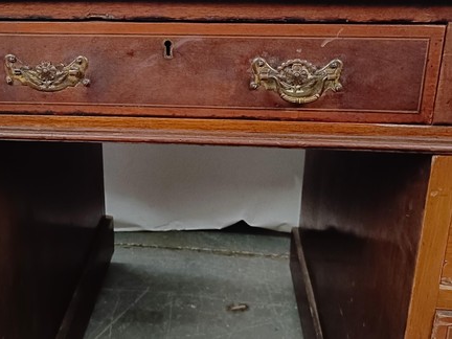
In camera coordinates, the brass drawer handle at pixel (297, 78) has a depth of thirty-five inches.
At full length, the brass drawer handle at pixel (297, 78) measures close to four inches.
